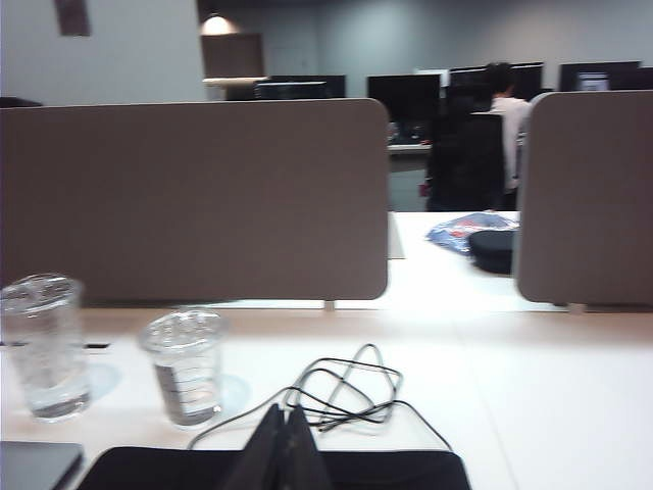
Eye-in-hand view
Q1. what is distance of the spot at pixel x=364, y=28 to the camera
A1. roughly 473 cm

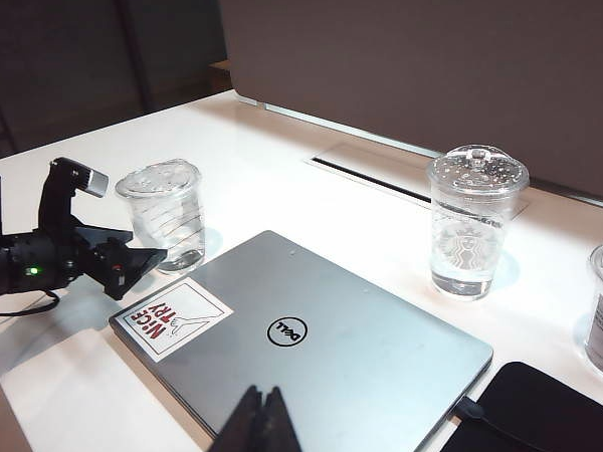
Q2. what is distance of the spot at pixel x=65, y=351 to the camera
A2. roughly 48 cm

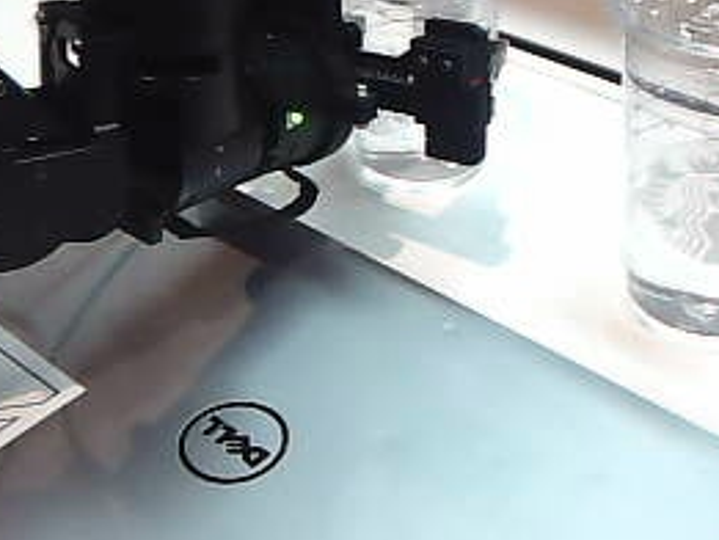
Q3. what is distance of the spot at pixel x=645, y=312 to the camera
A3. roughly 53 cm

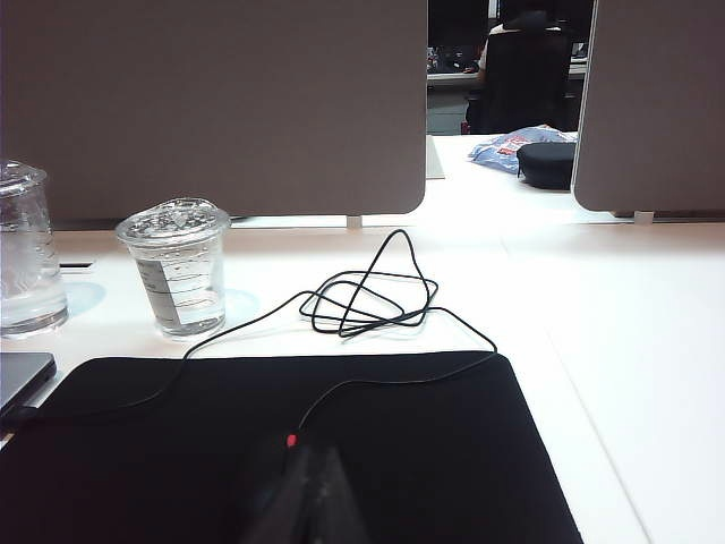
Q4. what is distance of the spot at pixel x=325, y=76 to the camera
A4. roughly 65 cm

